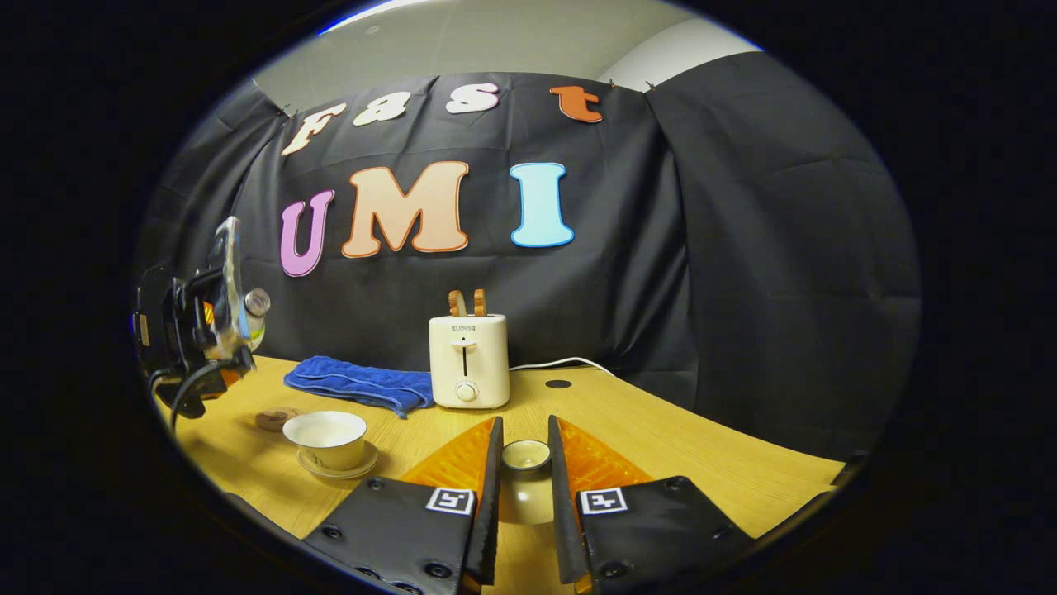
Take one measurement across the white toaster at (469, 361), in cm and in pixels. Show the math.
True span: about 13.0 cm
Edge pixels: (430, 363), (508, 360)
Span in pixels = sqrt((508 - 430)^2 + (363 - 360)^2) = 78 px
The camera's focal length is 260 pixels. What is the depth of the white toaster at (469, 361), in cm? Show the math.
Depth = focal length * true span / span in pixels = 260 * 13.0 / 78 = 43.3 cm
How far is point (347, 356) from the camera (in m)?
0.693
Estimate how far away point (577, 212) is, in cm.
71.6
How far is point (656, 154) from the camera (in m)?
0.691
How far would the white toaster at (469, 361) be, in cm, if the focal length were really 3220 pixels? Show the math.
Depth = focal length * true span / span in pixels = 3220 * 13.0 / 78 = 536.7 cm
